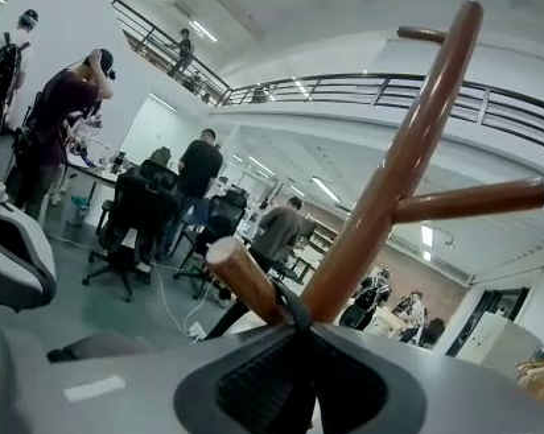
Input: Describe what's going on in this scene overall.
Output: A tilted, wide-angle view shows a large indoor workspace with several people standing or working around desks and office chairs. A glossy brown wooden object with branching rods fills much of the foreground, next to dark gripper parts. An upper level with a railing runs along the back, and bright strip lights hang from the ceilings.
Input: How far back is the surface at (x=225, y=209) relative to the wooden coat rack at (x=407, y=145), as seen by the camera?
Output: Relative to the wooden coat rack at (x=407, y=145), the surface at (x=225, y=209) is further back by 8.6 feet.
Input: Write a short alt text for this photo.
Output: A brown wooden stand with branching pegs seen up close by a gripper in a busy two-level workspace.
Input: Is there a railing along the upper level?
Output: Yes, there is.
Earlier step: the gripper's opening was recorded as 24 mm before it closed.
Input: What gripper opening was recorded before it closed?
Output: The recorded opening was 24 mm.
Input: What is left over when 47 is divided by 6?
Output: The remainder is 5, since 6 times 7 is 42.
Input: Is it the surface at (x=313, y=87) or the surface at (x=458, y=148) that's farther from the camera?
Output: Looking at the surface at (x=313, y=87) and the surface at (x=458, y=148), the one further back is the surface at (x=313, y=87).
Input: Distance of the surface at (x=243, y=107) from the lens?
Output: From where the picture was taken, the surface at (x=243, y=107) is about 13.4 feet away.
